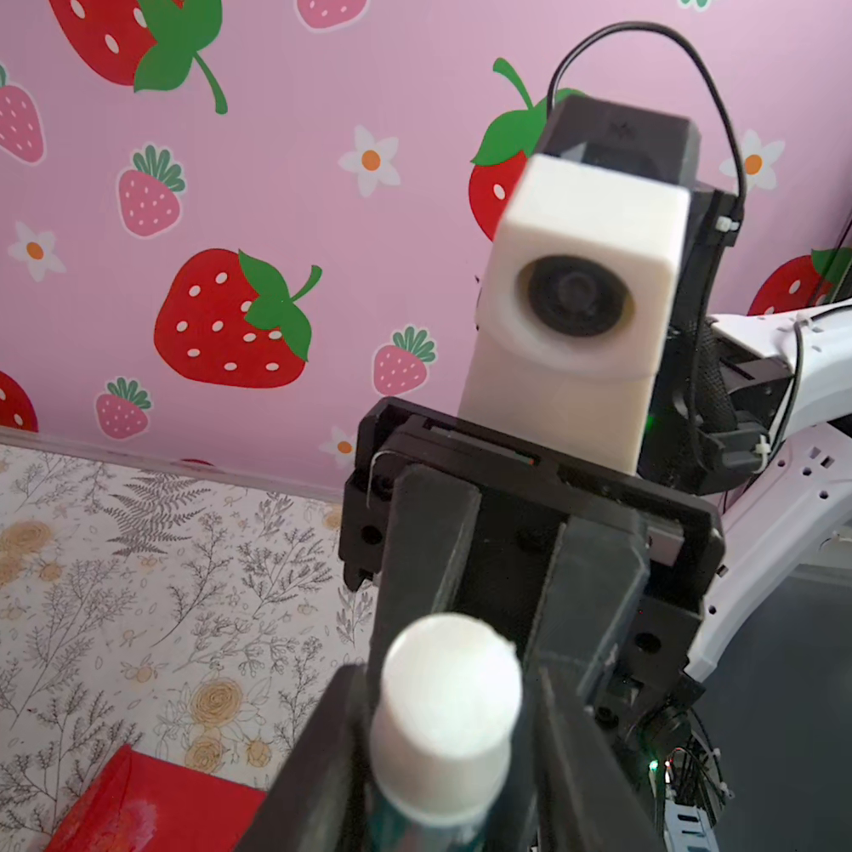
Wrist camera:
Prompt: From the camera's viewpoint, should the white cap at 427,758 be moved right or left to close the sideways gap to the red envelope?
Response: Left

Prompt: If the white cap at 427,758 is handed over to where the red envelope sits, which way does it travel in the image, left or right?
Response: Left

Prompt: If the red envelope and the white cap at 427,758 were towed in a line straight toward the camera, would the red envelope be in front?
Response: No

